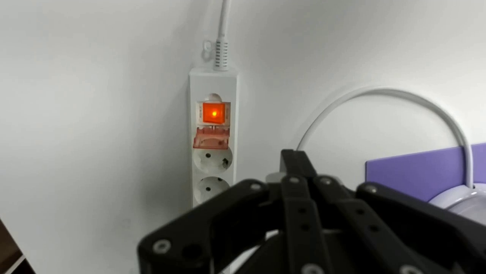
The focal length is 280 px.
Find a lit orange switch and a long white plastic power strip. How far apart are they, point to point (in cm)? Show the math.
Lit orange switch: at (214, 112), depth ≈ 27.7 cm
Long white plastic power strip: at (214, 169), depth ≈ 30.2 cm
Offset across the image ≈ 6.0 cm
Depth offset = 30.2 - 27.7 = 2.5 cm
Total distance = √(offset across the image² + depth offset²) = √(6.0² + 2.5²) = 6.5 cm
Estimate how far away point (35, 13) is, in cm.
27.8
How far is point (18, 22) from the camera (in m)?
0.280
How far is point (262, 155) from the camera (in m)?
0.335
